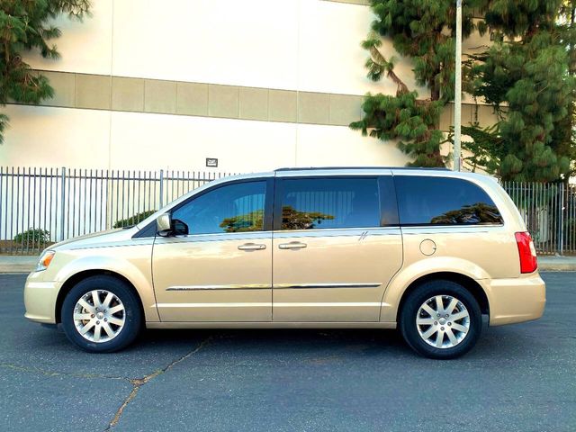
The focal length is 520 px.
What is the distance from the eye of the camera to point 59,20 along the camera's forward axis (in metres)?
16.4

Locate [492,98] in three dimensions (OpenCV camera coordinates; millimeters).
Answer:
(7045, -4041, 17875)

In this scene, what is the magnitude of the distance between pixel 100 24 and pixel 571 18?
15.7 m

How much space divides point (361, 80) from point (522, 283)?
14568mm

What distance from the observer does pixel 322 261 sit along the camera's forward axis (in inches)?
202

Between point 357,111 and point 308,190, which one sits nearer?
point 308,190

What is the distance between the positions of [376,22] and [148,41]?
25.7 feet

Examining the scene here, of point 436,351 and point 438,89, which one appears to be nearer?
point 436,351

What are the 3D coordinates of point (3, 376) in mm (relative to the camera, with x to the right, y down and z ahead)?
(-2515, 1418, 4586)

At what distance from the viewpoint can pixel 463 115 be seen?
1931cm

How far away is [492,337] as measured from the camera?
6.11 m

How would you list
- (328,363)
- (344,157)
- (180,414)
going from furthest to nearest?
1. (344,157)
2. (328,363)
3. (180,414)

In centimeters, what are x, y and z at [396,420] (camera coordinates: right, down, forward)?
(79, 148, 376)

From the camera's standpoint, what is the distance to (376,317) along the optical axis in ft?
17.0

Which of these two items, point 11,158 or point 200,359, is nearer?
point 200,359

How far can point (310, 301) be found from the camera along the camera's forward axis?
5.15m

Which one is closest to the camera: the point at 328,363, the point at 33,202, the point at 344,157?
the point at 328,363

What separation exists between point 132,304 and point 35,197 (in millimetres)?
12172

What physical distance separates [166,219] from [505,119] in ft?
50.0

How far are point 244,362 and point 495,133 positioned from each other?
15.6m

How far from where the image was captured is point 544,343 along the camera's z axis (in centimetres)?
591

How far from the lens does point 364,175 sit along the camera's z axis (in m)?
5.43

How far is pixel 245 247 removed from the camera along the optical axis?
516 cm
